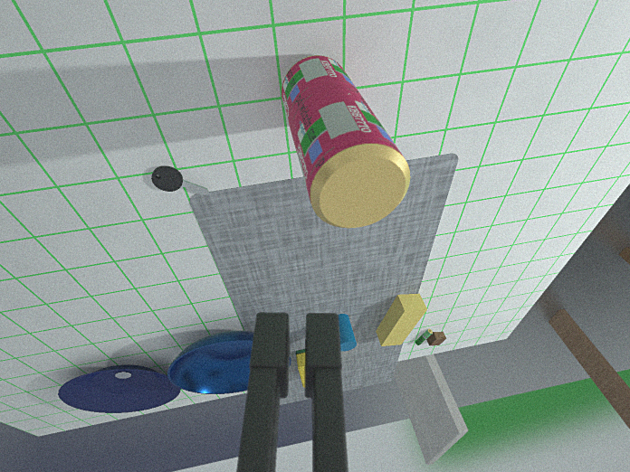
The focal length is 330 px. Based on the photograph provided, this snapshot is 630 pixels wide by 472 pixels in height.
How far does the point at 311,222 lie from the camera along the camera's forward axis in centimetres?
36.1

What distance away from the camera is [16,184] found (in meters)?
0.270

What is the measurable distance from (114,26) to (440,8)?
21.9 cm

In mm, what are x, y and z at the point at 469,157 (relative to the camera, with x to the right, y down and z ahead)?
(157, -80, 339)

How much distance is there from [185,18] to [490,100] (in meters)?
0.254

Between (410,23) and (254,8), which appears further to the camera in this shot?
(410,23)

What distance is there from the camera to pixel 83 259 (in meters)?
0.339

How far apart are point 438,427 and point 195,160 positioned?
1.678m

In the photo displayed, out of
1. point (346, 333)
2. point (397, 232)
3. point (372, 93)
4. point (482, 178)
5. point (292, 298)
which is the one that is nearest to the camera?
point (372, 93)

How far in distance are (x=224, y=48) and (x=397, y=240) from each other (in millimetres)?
280

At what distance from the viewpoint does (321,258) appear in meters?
0.407

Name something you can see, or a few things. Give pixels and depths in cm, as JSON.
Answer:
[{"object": "battery", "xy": [424, 336], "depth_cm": 61.0}, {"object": "bowl", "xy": [214, 363], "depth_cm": 53.6}, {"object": "key", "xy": [174, 181], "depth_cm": 29.0}, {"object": "can", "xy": [341, 146], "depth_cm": 15.6}, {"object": "plate", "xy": [119, 390], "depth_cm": 54.5}, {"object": "cylinder", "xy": [346, 333], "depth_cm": 48.7}]

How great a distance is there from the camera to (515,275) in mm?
527

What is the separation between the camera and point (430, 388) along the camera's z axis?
5.001ft

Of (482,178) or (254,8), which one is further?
(482,178)

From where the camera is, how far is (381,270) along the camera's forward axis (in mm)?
449

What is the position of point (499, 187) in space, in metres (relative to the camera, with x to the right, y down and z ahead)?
(0.209, -0.055, 0.378)

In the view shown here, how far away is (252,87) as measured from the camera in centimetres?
25.1
